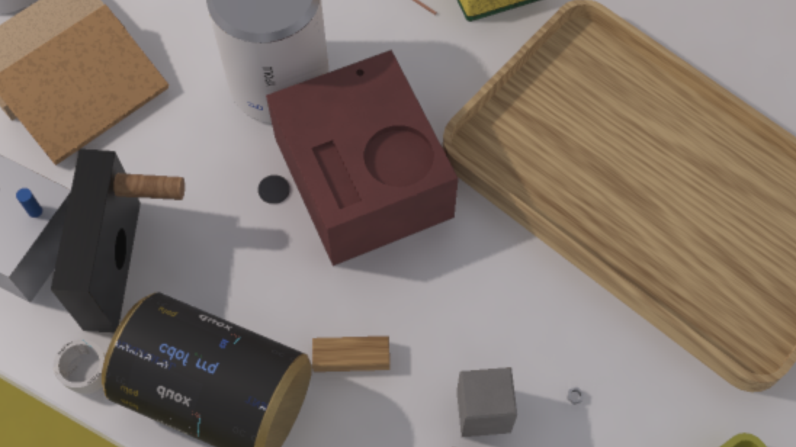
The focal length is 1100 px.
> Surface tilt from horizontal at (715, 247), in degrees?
0
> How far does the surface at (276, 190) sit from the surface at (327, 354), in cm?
13.2
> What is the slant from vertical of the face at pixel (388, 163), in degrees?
90
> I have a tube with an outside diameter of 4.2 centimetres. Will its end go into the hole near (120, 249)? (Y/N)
N
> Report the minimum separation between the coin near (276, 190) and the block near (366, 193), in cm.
0.4
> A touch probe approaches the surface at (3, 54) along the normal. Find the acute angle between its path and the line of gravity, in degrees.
0
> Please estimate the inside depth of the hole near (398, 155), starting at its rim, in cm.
0.7
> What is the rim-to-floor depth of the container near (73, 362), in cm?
1.6
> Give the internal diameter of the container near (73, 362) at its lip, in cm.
2.6
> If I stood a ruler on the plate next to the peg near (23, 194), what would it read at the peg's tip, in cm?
2.4
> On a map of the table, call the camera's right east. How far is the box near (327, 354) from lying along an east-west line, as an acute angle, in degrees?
1
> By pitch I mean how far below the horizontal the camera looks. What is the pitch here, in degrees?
65
